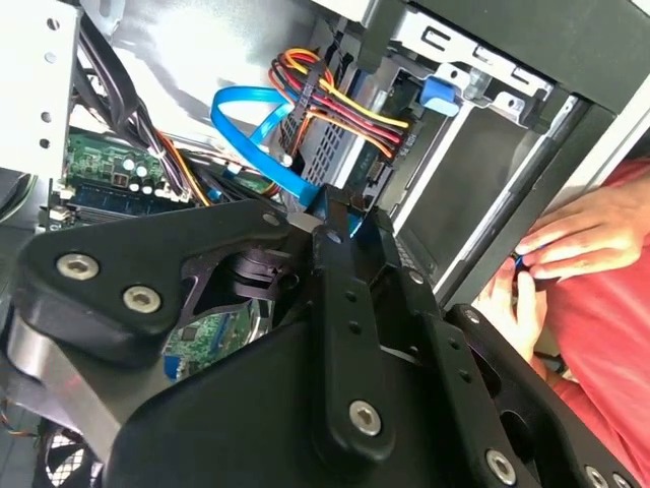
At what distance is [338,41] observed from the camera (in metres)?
0.24

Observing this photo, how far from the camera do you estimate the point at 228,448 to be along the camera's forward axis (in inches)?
2.23

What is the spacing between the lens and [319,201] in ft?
0.48

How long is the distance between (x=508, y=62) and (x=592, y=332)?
66.7 cm

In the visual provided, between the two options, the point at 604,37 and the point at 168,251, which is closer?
the point at 168,251

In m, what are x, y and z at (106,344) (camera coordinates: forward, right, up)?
(0.063, -0.034, -0.016)

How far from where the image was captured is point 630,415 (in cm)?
63.3

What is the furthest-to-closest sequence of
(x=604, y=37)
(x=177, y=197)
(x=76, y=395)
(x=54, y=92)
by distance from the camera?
(x=177, y=197), (x=604, y=37), (x=54, y=92), (x=76, y=395)

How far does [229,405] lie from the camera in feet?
0.20

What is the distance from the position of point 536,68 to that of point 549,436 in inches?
5.57

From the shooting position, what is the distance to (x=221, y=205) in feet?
0.34

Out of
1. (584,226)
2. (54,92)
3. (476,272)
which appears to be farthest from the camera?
(584,226)

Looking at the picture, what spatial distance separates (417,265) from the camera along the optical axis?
0.903 ft

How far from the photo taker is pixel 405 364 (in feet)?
0.29

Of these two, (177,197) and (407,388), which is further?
(177,197)

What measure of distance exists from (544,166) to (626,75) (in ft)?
0.16

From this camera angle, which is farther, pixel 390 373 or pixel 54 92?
pixel 54 92

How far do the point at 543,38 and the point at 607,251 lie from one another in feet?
1.17

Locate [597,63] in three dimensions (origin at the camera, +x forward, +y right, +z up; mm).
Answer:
(168, 116, 75)

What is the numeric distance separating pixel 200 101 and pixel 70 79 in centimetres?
17.9

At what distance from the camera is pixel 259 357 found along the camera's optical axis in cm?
7.4

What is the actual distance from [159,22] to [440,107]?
0.20m

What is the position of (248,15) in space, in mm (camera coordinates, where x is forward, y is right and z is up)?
(278, -52, 157)
